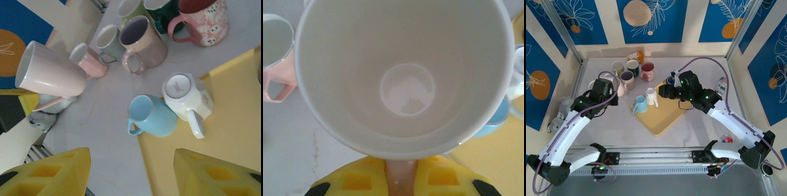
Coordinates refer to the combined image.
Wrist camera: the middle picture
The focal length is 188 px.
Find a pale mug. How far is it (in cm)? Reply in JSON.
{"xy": [403, 72], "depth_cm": 14.2}
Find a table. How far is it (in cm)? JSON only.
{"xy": [275, 139], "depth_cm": 31.9}
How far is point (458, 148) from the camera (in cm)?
32.4
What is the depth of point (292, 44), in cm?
24.9
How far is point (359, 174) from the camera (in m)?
0.070
